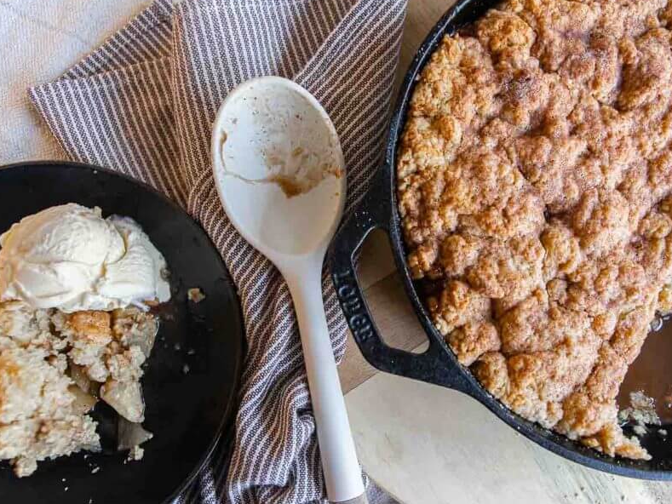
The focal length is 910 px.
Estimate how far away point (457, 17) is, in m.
0.439
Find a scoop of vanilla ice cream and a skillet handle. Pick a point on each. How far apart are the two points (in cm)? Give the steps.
Scoop of vanilla ice cream: at (79, 261), depth: about 46.4 cm
Skillet handle: at (359, 311), depth: about 41.0 cm
Gap across the image: about 14.6 cm
Depth gap = 46.4 - 41.0 = 5.4 cm
Total distance = sqrt(gap across the image^2 + depth gap^2) = sqrt(14.6^2 + 5.4^2) = 15.6 cm
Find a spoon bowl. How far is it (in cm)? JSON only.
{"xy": [279, 168], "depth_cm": 47.1}
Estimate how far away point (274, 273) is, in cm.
48.0
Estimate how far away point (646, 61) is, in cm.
41.8
